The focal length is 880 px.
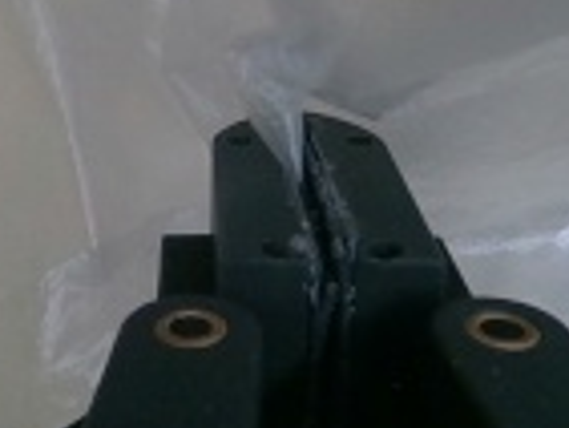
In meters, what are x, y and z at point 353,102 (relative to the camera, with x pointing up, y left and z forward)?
(0.019, -0.012, 0.153)

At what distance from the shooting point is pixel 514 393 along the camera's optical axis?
0.221ft

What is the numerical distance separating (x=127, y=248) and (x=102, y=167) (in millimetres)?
17

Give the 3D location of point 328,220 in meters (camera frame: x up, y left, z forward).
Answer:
(0.000, -0.004, 0.090)

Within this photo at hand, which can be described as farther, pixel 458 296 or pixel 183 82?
pixel 183 82

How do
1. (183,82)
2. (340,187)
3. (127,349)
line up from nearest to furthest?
1. (127,349)
2. (340,187)
3. (183,82)

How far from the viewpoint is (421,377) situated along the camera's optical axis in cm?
7.8

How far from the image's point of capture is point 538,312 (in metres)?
0.079

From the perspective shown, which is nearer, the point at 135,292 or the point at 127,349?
the point at 127,349

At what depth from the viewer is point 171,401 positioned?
65 mm

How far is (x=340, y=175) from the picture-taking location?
9.6cm

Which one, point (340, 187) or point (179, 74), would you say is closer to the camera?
point (340, 187)

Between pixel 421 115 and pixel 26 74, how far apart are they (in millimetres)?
80

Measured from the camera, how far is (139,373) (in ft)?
0.221

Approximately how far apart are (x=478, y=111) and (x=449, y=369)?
0.090m

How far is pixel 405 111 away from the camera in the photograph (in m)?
0.152

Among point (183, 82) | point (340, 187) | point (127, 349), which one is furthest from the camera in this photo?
point (183, 82)

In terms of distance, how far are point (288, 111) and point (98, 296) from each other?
6.7 cm

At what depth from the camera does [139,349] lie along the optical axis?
0.231ft

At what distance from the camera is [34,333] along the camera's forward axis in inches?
6.63

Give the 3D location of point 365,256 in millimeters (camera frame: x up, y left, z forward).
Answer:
(-4, -7, 81)
